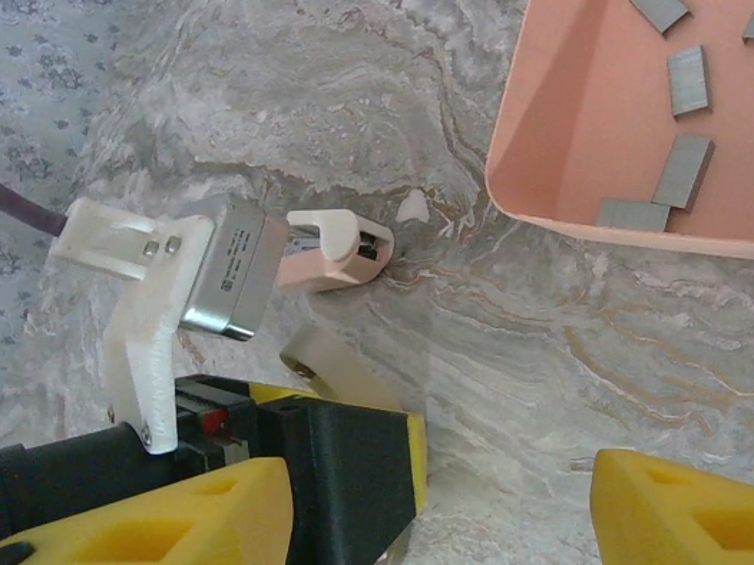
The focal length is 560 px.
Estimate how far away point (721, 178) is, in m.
0.191
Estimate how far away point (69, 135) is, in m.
0.670
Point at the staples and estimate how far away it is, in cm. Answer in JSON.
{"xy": [688, 79], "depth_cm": 20.3}
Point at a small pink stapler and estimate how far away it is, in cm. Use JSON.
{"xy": [340, 247], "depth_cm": 26.6}
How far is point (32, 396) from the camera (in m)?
0.530
